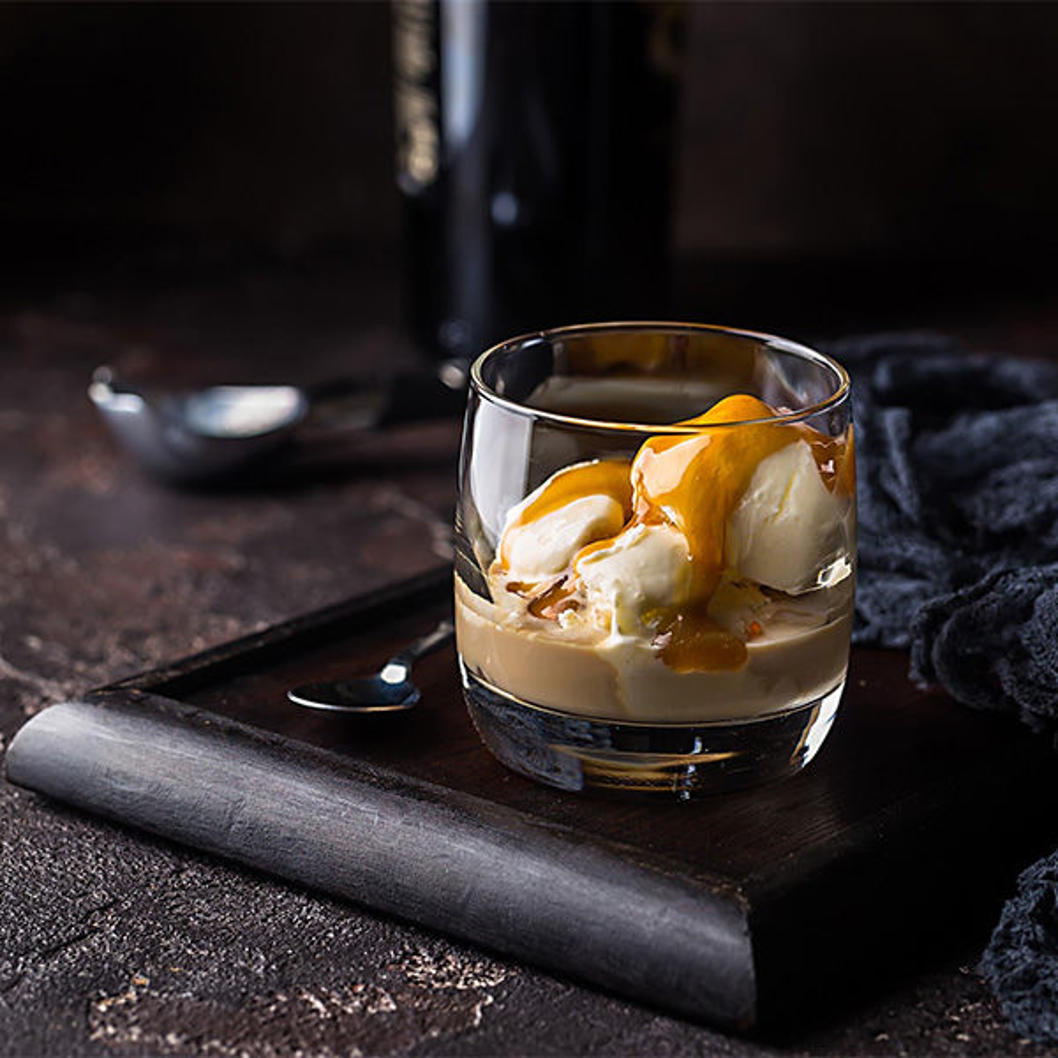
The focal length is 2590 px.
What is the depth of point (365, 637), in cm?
64.3
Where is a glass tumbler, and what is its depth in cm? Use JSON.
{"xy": [656, 556], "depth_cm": 52.0}
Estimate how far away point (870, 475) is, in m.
0.663
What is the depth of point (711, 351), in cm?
58.9
